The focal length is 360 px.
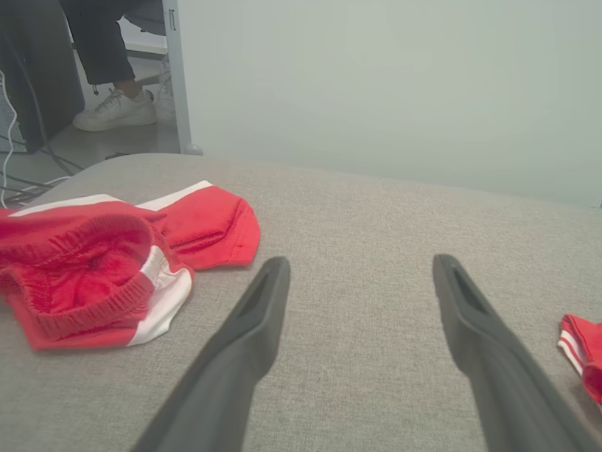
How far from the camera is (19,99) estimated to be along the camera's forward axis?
4.247 feet

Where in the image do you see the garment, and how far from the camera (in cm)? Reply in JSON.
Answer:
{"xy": [216, 227], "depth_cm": 32.5}

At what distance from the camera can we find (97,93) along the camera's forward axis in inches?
64.97

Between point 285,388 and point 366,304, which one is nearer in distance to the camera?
point 285,388

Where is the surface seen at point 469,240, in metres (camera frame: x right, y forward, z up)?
(0.175, 0.354, -0.015)

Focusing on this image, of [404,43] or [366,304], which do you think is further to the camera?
[404,43]

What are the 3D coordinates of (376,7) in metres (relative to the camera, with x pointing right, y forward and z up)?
(0.135, 0.653, 0.397)

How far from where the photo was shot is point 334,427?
0.206 metres

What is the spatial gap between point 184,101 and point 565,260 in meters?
0.778

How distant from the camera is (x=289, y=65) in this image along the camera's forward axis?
74.2 centimetres

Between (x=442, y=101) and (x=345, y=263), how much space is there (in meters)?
0.545

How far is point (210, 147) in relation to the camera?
2.876 feet

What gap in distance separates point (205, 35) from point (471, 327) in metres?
0.810

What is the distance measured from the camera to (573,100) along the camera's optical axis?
25.59 inches

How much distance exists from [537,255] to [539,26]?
0.518m

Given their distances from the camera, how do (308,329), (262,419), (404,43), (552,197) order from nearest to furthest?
(262,419) < (308,329) < (404,43) < (552,197)

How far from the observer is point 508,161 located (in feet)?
2.435

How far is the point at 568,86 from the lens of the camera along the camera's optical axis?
64.0 cm
